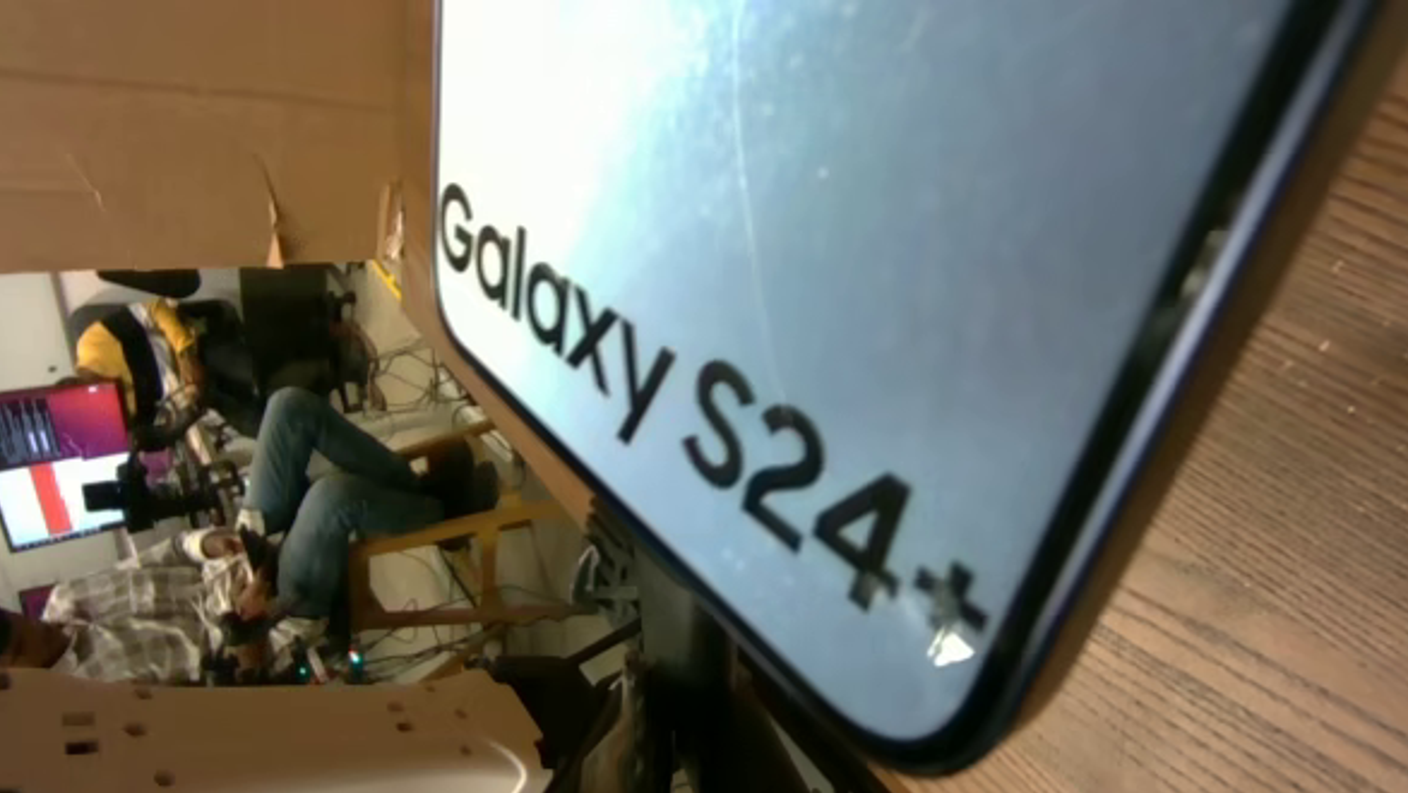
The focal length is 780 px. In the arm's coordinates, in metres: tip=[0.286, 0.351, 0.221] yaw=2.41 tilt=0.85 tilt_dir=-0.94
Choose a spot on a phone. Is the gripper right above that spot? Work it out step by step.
Phone: pixel (866, 243)
Where the gripper would land: (1259, 410)
Offset right in the picture ≈ 0.034 m, ignoring height (the point only appears left of the landing spot because of the viewpoint)
Offset up in the picture ≈ 0.058 m
Picture right, in the arm's axes = (cos(yaw), sin(yaw)) = (cos(2.41), sin(2.41)) = (-0.744, 0.668)
Picture up, in the arm's axes = (-sin(yaw), cos(yaw)) = (-0.668, -0.744)
Move = offset right × picture right + offset up × picture up = 0.034 × (-0.744, 0.668) + 0.058 × (-0.668, -0.744) = (-0.064, -0.020) m
Target = tip + move = (0.286, 0.351) + (-0.064, -0.020) = (0.222, 0.331) m
Distance to move = √((-0.064)² + (-0.020)²) = 0.067 m
Lined up (within 0.02 m)? 0.067 ≥ 0.02, so no
